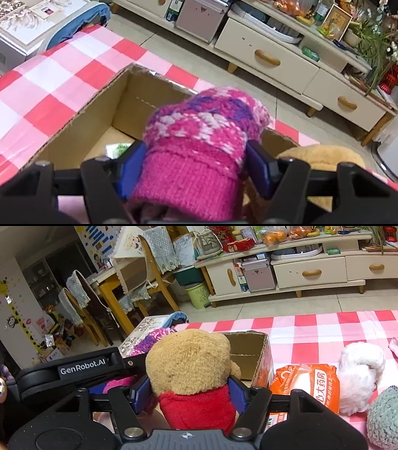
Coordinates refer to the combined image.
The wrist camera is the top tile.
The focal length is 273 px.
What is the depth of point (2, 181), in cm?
19.1
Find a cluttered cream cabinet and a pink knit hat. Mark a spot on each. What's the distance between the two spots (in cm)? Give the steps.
Cluttered cream cabinet: at (257, 45), depth ≈ 123.5 cm
Pink knit hat: at (199, 147), depth ≈ 11.5 cm
Offset across the image ≈ 34.4 cm
Depth offset = 123.5 − 11.5 = 112.0 cm
Total distance = √(offset across the image² + depth offset²) = √(34.4² + 112.0²) = 117.2 cm
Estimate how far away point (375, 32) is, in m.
1.22
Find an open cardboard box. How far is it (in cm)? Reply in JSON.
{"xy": [89, 114], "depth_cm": 20.1}
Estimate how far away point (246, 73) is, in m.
1.42
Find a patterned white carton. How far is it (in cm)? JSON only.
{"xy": [24, 16], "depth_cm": 39.2}
